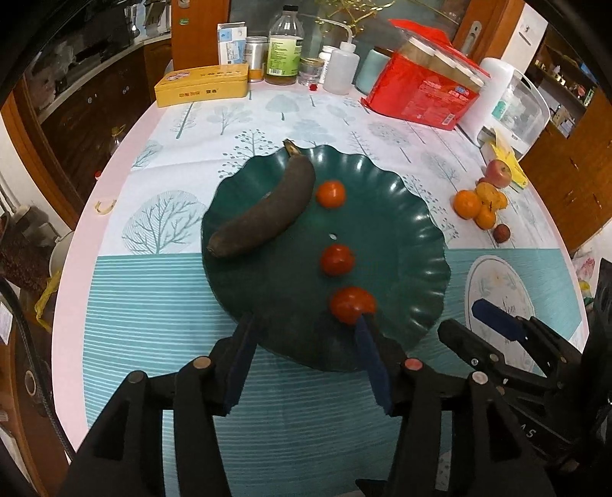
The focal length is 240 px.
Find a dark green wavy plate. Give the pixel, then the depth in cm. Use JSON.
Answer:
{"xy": [401, 237], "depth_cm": 24.1}

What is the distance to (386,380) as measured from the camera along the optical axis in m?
0.07

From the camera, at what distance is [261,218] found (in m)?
0.19

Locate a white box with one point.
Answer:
(513, 103)

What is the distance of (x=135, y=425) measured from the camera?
0.04 m

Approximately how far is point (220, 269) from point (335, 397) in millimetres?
135

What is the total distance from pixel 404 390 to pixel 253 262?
15.7 centimetres

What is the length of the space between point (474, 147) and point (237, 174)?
0.63 m

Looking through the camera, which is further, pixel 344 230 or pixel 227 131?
pixel 227 131

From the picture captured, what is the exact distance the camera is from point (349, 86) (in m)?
0.42

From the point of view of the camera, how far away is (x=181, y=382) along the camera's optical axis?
62 mm

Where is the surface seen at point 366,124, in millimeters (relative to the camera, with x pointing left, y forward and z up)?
(-113, 368, 246)

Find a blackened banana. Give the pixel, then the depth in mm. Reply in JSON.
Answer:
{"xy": [267, 213], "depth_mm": 193}

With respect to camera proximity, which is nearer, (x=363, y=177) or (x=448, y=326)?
(x=448, y=326)

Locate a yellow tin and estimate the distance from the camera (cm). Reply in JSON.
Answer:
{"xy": [202, 84], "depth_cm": 30.9}

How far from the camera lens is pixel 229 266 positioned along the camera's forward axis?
0.18 m

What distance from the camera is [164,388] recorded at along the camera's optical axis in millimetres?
65

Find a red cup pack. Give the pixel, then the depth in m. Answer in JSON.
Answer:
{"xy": [421, 99], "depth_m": 0.358}

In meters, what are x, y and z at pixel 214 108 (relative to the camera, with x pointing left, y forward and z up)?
(0.156, 0.324, 0.261)

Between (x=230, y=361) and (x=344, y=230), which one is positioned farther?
(x=344, y=230)

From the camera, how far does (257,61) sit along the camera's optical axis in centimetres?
36.1

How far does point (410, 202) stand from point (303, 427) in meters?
0.26
